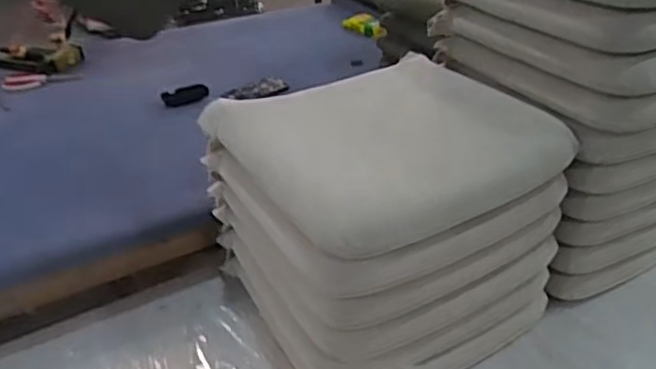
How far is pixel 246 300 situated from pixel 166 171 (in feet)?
1.026

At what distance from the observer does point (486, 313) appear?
98.7 centimetres

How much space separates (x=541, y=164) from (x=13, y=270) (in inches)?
36.38

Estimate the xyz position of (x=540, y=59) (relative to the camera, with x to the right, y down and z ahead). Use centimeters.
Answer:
(33.9, -19.9, 97.5)

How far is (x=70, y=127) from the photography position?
144.2cm

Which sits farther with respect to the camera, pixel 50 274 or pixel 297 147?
pixel 50 274

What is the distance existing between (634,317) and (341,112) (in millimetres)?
628

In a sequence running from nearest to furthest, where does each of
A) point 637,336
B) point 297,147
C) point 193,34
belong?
point 297,147 < point 637,336 < point 193,34

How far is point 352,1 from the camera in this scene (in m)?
2.104

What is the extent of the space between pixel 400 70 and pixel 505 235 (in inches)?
14.89

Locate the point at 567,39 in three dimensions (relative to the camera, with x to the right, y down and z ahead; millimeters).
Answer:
(359, -217, 909)

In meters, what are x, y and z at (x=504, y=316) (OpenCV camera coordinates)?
(0.285, 0.213, 1.017)

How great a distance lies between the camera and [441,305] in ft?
3.015

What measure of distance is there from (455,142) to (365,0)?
133.2 centimetres

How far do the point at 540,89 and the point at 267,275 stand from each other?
531 mm

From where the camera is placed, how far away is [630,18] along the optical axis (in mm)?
818

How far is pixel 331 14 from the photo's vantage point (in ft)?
6.600

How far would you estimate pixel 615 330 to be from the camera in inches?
42.03

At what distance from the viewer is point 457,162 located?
2.711 feet

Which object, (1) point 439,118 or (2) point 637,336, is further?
(2) point 637,336

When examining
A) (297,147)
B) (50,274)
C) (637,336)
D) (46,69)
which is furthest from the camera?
(46,69)

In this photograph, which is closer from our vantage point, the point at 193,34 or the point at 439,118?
the point at 439,118

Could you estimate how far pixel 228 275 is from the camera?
1226mm
